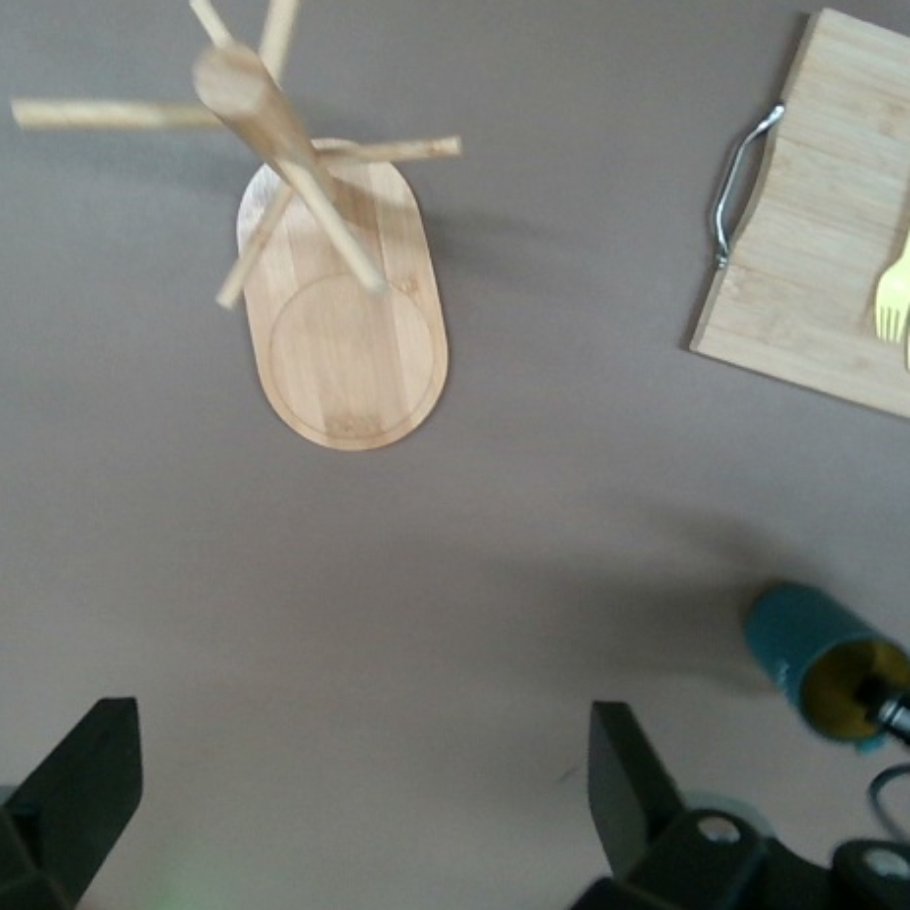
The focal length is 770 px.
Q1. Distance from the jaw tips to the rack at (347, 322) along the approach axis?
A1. 39.4 cm

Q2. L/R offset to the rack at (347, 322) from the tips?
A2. 3.6 cm left

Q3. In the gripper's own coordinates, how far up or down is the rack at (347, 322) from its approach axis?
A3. 12.4 cm up

